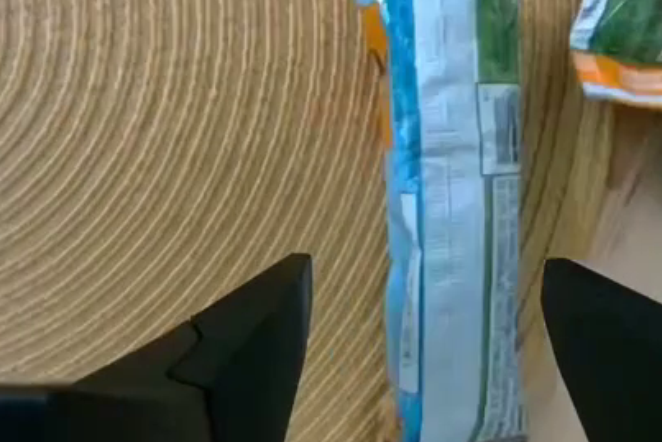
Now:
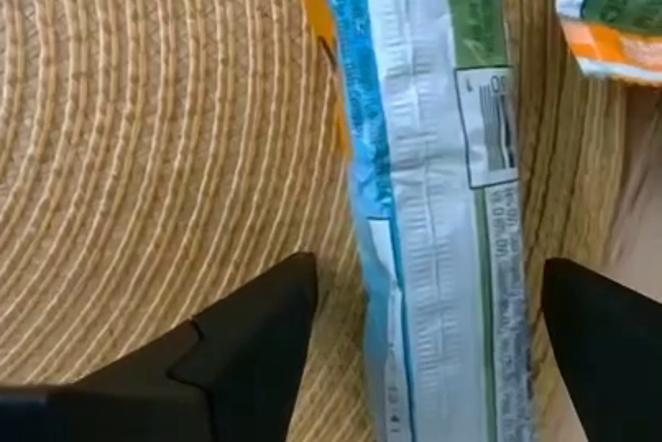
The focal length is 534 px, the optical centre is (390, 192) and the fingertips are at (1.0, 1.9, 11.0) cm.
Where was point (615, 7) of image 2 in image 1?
[616, 43]
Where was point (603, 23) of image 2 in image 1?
[606, 56]
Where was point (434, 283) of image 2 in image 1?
[447, 247]
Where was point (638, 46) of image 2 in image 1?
[632, 75]
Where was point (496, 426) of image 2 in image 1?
[488, 371]
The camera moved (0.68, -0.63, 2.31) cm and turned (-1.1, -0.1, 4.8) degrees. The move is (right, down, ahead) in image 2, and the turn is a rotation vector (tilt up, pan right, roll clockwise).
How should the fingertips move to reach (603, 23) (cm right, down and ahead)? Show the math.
Match in image 1: (606, 56)
Lens distortion: small
With the camera's turn undone = (606, 56) rotated by (1.1, 0.1, -4.8) degrees = (596, 27)
Disparity in x = 596 - 603 = -7 px, too small to triangulate
Depth ~ 10.1 cm
Right of the camera = (x - centre x) * depth / focal length = (603 - 390) * 10.1 / 534 = 4.0 cm
Down from the camera = (y - centre y) * depth / focal length = (23 - 192) * 10.1 / 534 = -3.2 cm
Offset = (right, down, depth) - fingertips = (4.0, -3.2, 10.1) - (1.0, 1.9, 11.0) = (3.0, -5.1, -0.9) cm
Would closing now pinch that exact spot? no
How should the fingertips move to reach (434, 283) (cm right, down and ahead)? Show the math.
Match in image 1: (447, 247)
Lens distortion: small
With the camera's turn undone = (447, 247) rotated by (1.1, 0.1, -4.8) degrees = (452, 232)
Disparity in y = 232 - 283 = -51 px
Pixels from centre = 232 - 192 = 40 px
Depth = (focal length * move down - pixels from centre * move ahead) / disparity = (534 * (-0.63) - 40 * 2.31) / (-51) = (-336.42 - 92.4) / (-51) = -428.82 / (-51) = 8.4 cm
Right of the camera = (x - centre x) * depth / focal length = (434 - 390) * 8.4 / 534 = 0.7 cm
Down from the camera = (y - centre y) * depth / focal length = (283 - 192) * 8.4 / 534 = 1.4 cm
Offset = (right, down, depth) - fingertips = (0.7, 1.4, 8.4) - (1.0, 1.9, 11.0) = (-0.3, -0.5, -2.6) cm
Would closing now pinch that exact spot? maybe
